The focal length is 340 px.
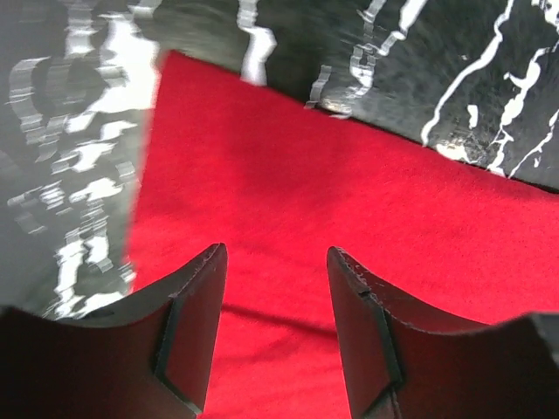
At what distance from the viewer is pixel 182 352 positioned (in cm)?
8.5

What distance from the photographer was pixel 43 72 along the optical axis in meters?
0.15

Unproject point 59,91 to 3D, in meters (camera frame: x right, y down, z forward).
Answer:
(-0.103, -0.057, 0.157)

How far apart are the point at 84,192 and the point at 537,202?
0.815ft

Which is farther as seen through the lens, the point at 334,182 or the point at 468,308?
the point at 468,308

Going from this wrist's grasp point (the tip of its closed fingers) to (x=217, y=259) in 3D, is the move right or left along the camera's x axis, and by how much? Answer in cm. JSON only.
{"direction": "left", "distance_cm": 2.2}

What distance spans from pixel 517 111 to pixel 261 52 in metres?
0.13

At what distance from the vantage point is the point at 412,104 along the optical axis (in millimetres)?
165

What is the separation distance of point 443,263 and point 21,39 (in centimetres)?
24.3

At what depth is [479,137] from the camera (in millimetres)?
173

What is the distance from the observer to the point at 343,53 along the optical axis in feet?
0.51

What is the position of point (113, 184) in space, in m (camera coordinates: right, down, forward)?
(-0.088, -0.015, 0.178)

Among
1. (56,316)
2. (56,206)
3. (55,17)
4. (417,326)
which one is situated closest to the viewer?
(417,326)

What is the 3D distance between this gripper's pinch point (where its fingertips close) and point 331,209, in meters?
0.05

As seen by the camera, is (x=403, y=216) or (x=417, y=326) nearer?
(x=417, y=326)

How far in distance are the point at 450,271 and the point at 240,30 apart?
177 mm

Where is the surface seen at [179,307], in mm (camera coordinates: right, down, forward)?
(-24, 23, 82)

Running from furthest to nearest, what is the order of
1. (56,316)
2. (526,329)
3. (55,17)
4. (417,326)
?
(56,316) → (55,17) → (417,326) → (526,329)

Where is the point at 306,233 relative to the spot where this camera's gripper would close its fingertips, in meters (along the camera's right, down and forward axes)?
(0.016, -0.008, 0.041)

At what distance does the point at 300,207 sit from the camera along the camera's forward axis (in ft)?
0.60

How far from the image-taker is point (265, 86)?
160mm

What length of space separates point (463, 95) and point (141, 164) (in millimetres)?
163

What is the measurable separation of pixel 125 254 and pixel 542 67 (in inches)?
9.31

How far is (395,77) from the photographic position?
160mm

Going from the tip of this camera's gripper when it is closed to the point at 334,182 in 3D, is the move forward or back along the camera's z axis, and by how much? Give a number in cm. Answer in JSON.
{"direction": "forward", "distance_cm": 2.9}

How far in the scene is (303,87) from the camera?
161 millimetres

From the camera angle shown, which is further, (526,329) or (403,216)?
(403,216)
